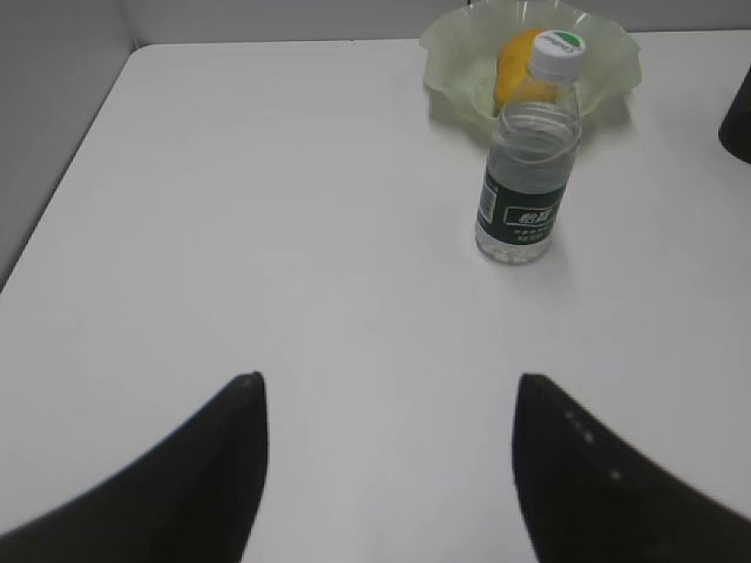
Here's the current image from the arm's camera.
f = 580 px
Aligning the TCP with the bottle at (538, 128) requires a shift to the right.
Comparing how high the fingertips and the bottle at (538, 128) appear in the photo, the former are lower.
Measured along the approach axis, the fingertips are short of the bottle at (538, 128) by 268 millimetres.
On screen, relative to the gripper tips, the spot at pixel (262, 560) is lower.
